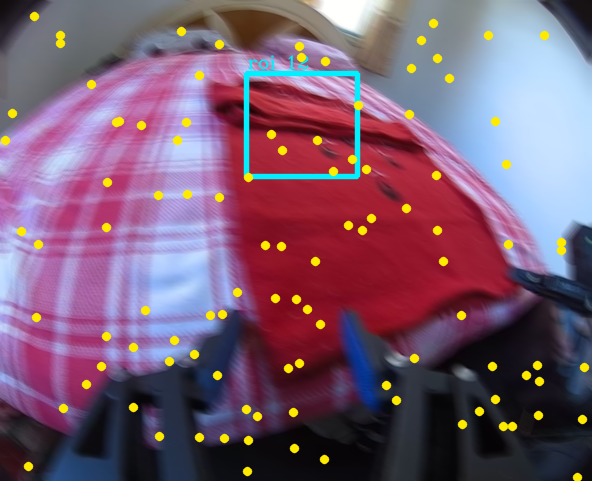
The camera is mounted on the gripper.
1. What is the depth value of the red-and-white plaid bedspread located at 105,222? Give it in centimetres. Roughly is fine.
The distance between the camera and the red-and-white plaid bedspread located at 105,222 comes out to 13 cm.
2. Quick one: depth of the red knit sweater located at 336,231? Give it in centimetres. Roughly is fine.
Looking through the camera, the red knit sweater located at 336,231 is about 18 cm away.
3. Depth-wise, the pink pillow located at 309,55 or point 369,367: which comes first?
Of the two, the pink pillow located at 309,55 and point 369,367, the one nearest the camera is point 369,367.
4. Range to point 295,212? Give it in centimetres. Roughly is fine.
The z-distance from the camera to point 295,212 is 18 cm.
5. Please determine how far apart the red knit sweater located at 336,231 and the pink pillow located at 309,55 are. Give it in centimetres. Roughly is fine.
The 3D distance between the red knit sweater located at 336,231 and the pink pillow located at 309,55 comes to 141 cm.
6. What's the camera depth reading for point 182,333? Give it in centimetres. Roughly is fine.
Point 182,333 sits 11 cm from the camera.
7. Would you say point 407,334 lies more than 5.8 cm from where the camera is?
yes
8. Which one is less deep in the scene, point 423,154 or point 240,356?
Of point 423,154 and point 240,356, the camera is closer to point 240,356.
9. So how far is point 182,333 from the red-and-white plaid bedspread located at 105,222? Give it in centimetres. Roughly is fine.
The red-and-white plaid bedspread located at 105,222 lies at a distance from point 182,333 of about 11 cm.
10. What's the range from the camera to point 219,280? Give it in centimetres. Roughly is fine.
Point 219,280 sits 13 cm from the camera.
